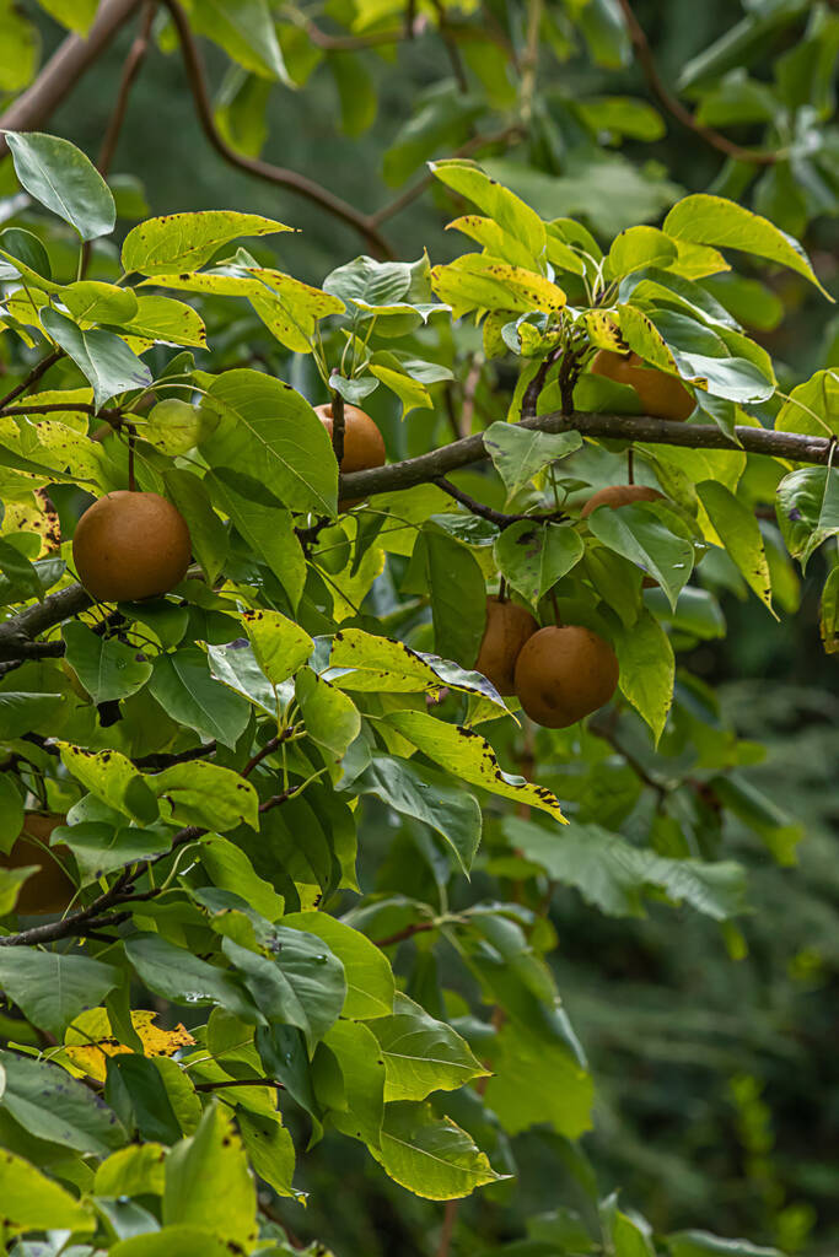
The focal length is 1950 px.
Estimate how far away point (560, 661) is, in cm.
126.9
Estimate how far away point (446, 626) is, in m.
1.323
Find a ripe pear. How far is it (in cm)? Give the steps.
Pixel: (132, 546)
Opposite edges: (75, 565), (188, 528)
Size in the image = √((188 - 75)² + (565 - 528)²) = 119 px
True size ≈ 7.2 cm
Distance = focal length · true size / size in the image = 1950 · 7.2 / 119 = 118.0 cm
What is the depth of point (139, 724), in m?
1.291
